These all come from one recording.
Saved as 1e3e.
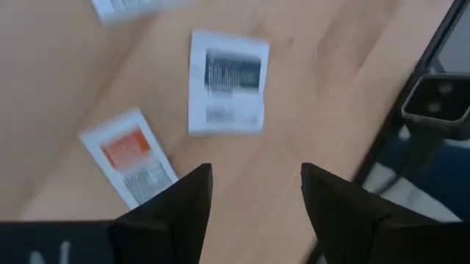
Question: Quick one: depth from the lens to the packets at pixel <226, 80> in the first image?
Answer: 14.3 centimetres

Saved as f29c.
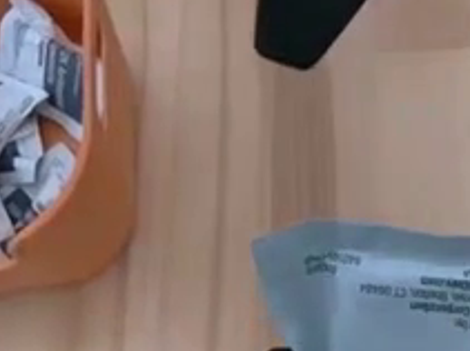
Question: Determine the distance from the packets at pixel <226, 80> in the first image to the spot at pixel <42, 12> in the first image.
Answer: 9.1 centimetres

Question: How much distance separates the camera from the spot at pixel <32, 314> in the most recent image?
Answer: 31.2 centimetres

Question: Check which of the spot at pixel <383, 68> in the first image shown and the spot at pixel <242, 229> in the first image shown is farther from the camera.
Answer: the spot at pixel <383, 68> in the first image shown

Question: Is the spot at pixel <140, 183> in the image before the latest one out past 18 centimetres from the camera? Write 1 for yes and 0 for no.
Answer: 0

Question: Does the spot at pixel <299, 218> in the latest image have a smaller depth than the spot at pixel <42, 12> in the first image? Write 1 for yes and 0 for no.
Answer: 0

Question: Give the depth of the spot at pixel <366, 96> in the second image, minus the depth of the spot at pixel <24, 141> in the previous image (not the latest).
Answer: 21.5 centimetres

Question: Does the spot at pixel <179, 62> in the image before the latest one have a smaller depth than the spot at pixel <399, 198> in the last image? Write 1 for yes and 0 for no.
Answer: 1

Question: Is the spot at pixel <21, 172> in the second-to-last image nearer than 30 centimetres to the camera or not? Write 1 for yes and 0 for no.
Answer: 1

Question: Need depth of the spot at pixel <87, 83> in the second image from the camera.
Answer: 25.5 centimetres

